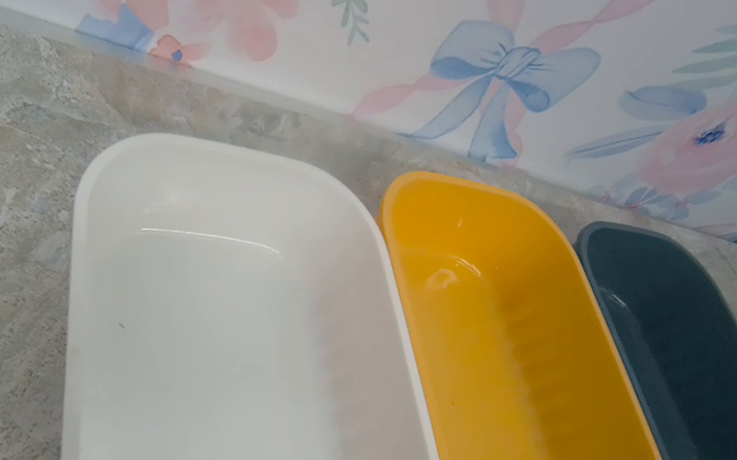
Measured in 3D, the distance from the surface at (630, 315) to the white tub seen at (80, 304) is 48 centimeters.
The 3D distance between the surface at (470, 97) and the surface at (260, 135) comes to 20 centimeters.
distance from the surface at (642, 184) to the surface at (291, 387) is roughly 52 centimeters
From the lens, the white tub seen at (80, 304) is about 17 centimeters away.
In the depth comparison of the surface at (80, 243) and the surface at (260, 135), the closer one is the surface at (80, 243).
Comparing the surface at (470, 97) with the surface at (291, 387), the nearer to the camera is the surface at (291, 387).
